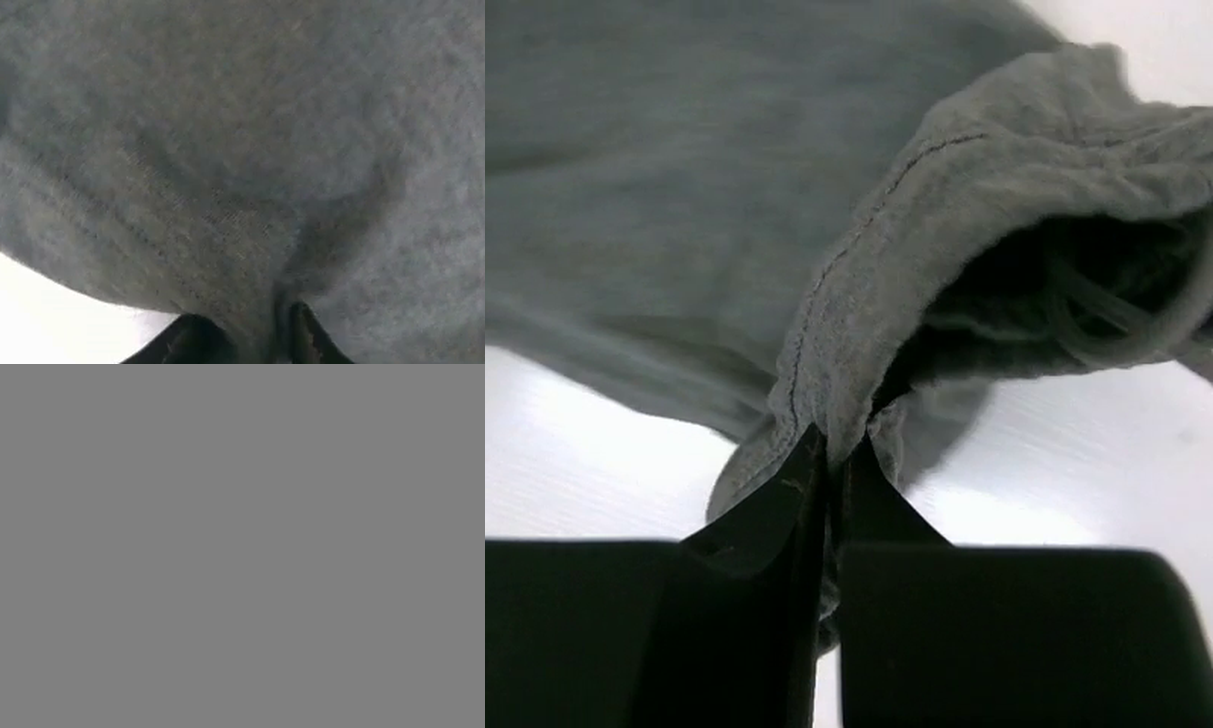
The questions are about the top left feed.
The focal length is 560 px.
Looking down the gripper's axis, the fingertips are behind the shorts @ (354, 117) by 2 cm.
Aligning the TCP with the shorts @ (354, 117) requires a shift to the right.
